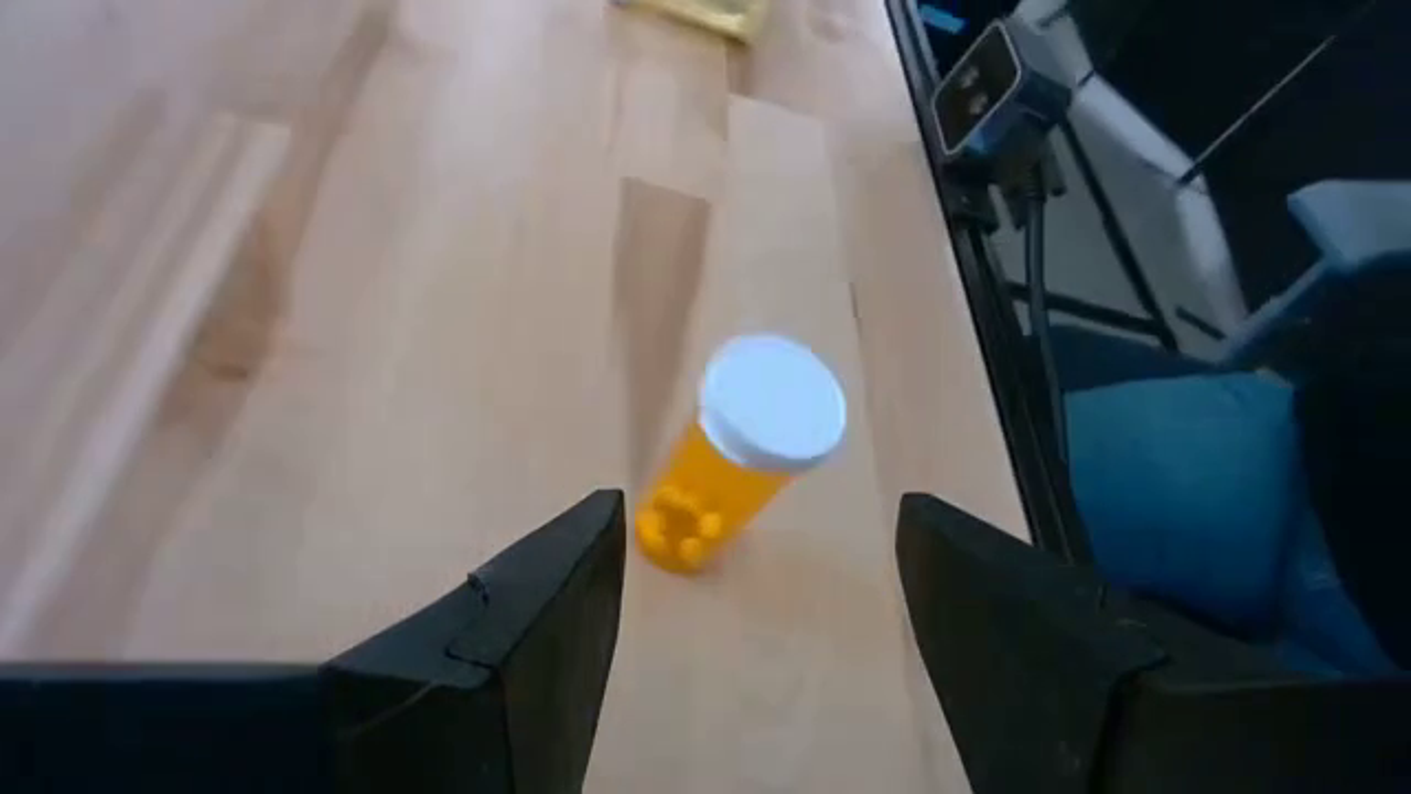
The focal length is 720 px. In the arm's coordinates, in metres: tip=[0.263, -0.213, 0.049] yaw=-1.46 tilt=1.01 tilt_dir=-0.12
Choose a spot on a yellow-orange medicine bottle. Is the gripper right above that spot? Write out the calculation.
Yellow-orange medicine bottle: pixel (766, 428)
Where the gripper would land: (653, 651)
Offset right in the picture ≈ -0.006 m, after correcting for the viewing angle (in raw pixels, the point is right of the landing spot)
Offset up in the picture ≈ 0.010 m
Picture right, in the arm's axes = (cos(yaw), sin(yaw)) = (cos(-1.46), sin(-1.46)) = (0.111, -0.994)
Picture up, in the arm's axes = (-sin(yaw), cos(yaw)) = (0.994, 0.111)
Move = offset right * picture right + offset up * picture up = -0.006 * (0.111, -0.994) + 0.010 * (0.994, 0.111) = (0.009, 0.007) m
Target = tip + move = (0.263, -0.213) + (0.009, 0.007) = (0.272, -0.206) m
Distance to move = sqrt(0.009^2 + 0.007^2) = 0.011 m
Lined up (within 0.02 m)? 0.011 < 0.02, so yes
